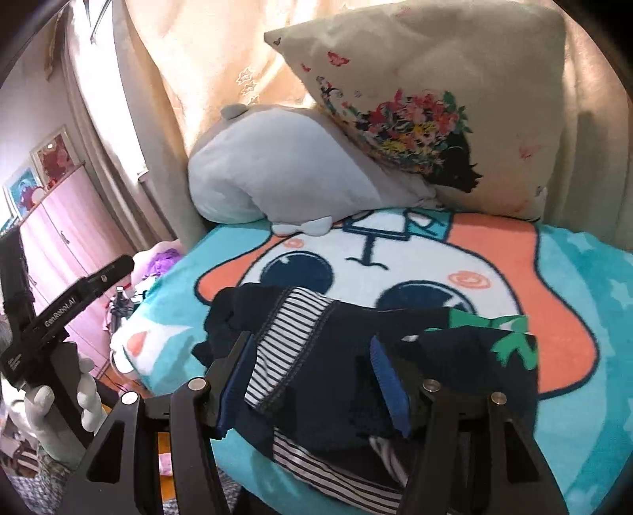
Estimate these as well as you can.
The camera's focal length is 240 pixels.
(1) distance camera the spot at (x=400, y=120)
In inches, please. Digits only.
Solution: 8.7
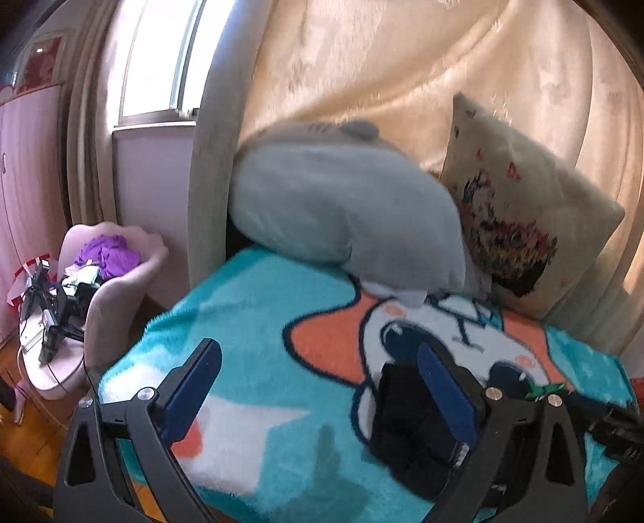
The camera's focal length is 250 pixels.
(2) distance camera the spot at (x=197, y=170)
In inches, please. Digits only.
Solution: 11.8
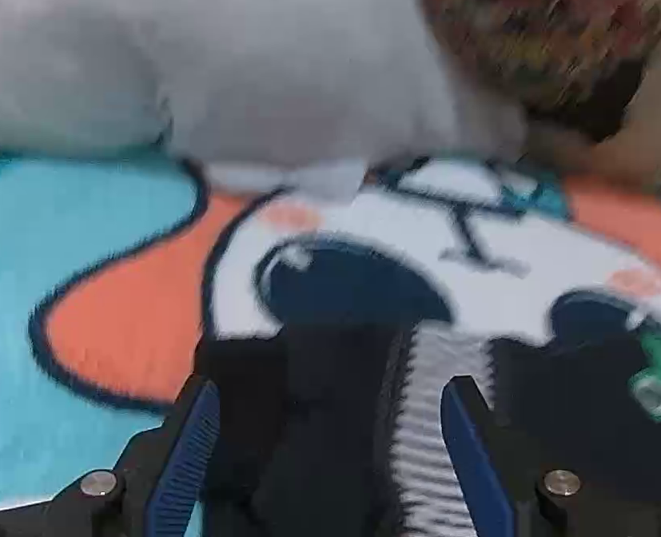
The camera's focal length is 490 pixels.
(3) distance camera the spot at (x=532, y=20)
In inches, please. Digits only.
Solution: 10.8
